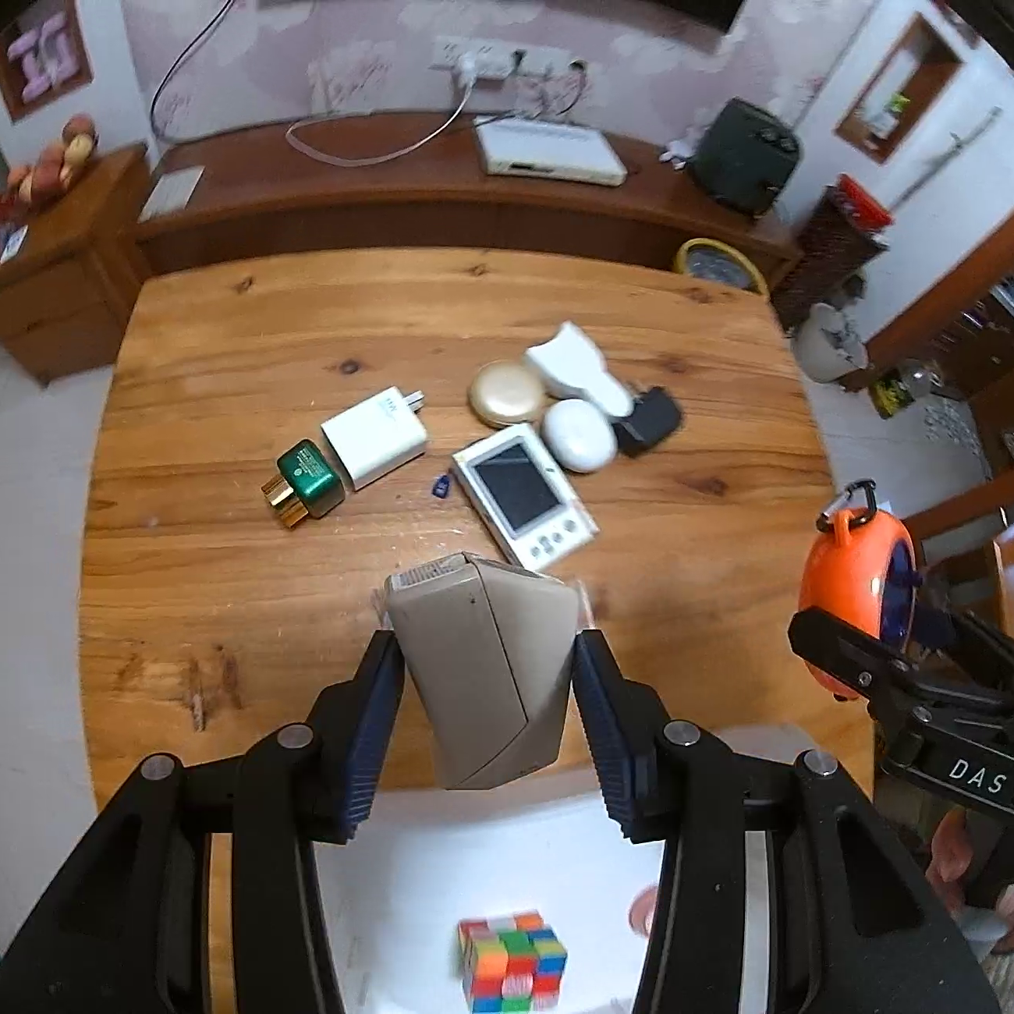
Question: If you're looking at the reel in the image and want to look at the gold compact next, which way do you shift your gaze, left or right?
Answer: Left.

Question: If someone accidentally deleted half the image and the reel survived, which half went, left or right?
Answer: Left.

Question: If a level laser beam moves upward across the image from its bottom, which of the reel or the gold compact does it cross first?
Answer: The reel.

